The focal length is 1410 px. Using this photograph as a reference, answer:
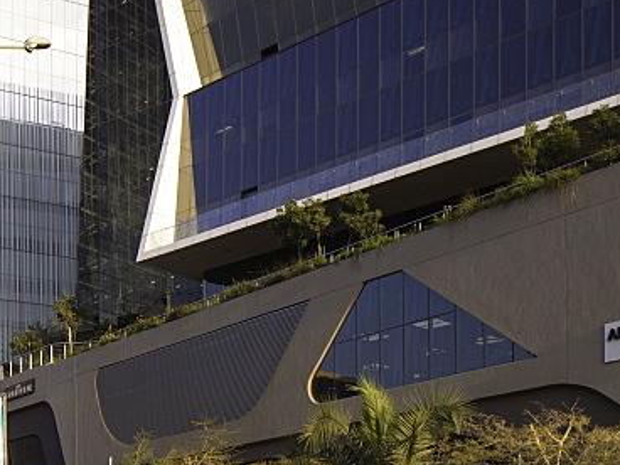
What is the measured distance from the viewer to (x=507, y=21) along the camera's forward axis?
51735 mm

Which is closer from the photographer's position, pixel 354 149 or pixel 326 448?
pixel 326 448

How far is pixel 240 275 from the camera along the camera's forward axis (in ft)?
227

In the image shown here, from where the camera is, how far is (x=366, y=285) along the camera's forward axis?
5024 cm

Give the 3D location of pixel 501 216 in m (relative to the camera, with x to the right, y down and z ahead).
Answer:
(5.88, -0.50, 43.99)

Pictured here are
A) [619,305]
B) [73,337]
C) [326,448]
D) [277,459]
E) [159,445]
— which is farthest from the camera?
[73,337]

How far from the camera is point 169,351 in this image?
202 ft

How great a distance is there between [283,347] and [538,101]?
1344cm

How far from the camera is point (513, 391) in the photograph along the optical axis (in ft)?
139

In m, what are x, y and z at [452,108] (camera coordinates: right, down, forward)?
(5.32, -4.66, 53.27)

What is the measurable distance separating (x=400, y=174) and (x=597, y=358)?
54.4ft

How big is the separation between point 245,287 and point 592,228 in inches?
799

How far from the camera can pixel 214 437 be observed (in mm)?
55475

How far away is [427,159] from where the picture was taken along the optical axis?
5350 cm

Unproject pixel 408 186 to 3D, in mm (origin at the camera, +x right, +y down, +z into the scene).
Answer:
(3826, -1819, 55424)

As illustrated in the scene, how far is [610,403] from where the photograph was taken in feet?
128

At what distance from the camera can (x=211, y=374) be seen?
58138 millimetres

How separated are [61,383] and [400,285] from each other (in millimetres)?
28557

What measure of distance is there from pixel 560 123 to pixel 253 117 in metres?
21.0

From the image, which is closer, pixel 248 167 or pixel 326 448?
pixel 326 448

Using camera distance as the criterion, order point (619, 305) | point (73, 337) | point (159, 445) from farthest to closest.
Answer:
point (73, 337) > point (159, 445) > point (619, 305)

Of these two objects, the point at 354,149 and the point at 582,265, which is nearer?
the point at 582,265

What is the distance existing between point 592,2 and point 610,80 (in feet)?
10.3
